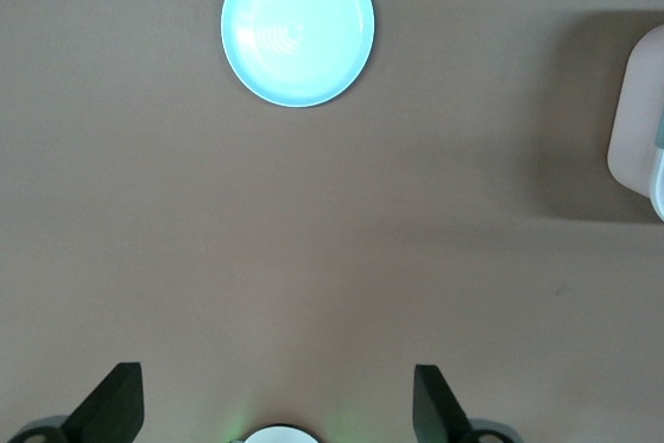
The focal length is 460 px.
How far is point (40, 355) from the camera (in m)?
0.732
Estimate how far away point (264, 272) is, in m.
0.664
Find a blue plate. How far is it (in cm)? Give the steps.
Location: (298, 12)
Edge pixels: (221, 24), (373, 24)
Size in pixels = 373 - 221 = 152 px
Actual size: about 18.4 cm
Distance = focal length * actual size / size in pixels = 460 * 18.4 / 152 = 55.7 cm
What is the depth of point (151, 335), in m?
0.707
